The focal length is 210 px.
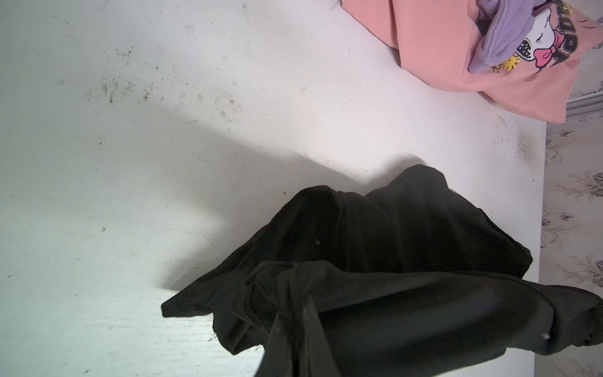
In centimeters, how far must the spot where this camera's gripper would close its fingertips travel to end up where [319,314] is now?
5.5

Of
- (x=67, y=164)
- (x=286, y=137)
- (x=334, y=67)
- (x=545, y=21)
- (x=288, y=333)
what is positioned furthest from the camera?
(x=545, y=21)

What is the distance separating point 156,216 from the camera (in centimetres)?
17.0

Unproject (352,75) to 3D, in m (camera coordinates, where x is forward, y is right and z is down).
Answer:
(0.271, 0.070, -0.132)

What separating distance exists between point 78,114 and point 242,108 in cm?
11.9

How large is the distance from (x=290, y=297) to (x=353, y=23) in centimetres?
31.3

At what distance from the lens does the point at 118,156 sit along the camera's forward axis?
160 mm

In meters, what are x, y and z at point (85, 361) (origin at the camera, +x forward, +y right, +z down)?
(0.148, -0.149, 0.115)

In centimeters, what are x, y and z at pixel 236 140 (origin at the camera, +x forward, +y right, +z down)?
(20.1, -5.8, -4.0)

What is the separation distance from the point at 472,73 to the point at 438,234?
0.225 meters

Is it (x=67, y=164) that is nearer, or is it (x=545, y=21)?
(x=67, y=164)

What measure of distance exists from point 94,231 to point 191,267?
7.2 centimetres

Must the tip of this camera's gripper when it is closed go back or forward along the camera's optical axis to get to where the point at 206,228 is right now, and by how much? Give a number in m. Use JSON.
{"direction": "forward", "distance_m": 0.093}

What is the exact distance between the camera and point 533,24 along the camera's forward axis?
0.281m

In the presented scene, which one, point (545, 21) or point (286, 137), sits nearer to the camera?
point (286, 137)

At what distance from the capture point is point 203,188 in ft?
0.611

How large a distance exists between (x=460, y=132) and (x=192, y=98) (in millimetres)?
439

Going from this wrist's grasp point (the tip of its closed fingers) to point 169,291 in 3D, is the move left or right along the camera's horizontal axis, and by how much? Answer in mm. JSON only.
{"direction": "left", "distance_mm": 104}

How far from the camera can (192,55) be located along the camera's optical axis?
18.6 cm

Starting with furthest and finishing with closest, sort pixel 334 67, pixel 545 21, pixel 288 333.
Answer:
pixel 545 21 > pixel 334 67 > pixel 288 333

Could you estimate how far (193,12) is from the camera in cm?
18.8

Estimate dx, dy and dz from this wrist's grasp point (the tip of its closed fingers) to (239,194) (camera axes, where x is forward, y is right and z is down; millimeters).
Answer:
(106, -54, -44)

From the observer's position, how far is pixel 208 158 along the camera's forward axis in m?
0.189

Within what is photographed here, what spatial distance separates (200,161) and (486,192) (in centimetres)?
52.5

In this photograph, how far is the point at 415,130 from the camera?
32.6 cm

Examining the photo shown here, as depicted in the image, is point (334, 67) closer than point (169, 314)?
No

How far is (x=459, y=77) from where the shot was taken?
0.305 m
